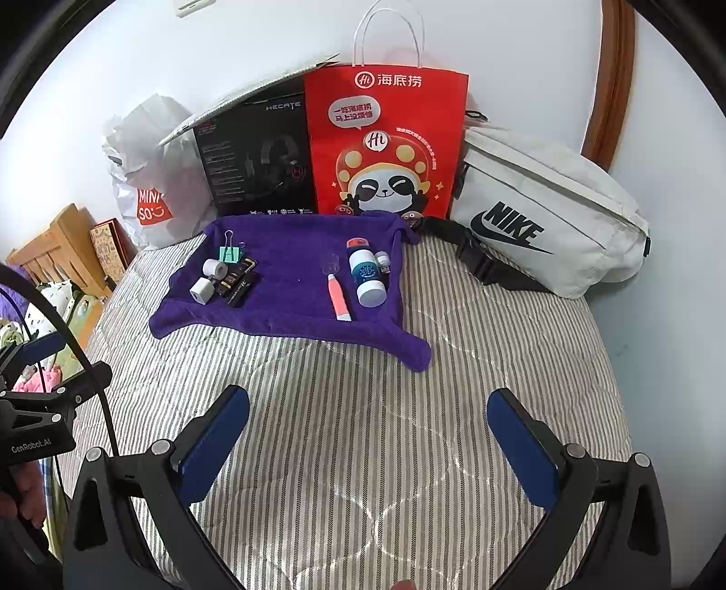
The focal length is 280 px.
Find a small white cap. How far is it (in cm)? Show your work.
Pixel: (371, 293)
Edges: (358, 298), (385, 289)
Apparent size = √((385 − 358)² + (298 − 289)²) = 28 px
True size ≈ 3.5 cm
Depth = focal length × true size ÷ apparent size = 280 × 3.5 ÷ 28 = 35.0 cm
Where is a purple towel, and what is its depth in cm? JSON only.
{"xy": [291, 304], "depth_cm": 36.6}
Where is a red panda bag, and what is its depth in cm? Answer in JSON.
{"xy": [384, 128], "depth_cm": 34.8}
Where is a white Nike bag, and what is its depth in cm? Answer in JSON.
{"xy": [533, 199], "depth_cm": 32.7}
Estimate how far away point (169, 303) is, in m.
0.327
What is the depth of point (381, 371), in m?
0.310
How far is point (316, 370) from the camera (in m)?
0.312
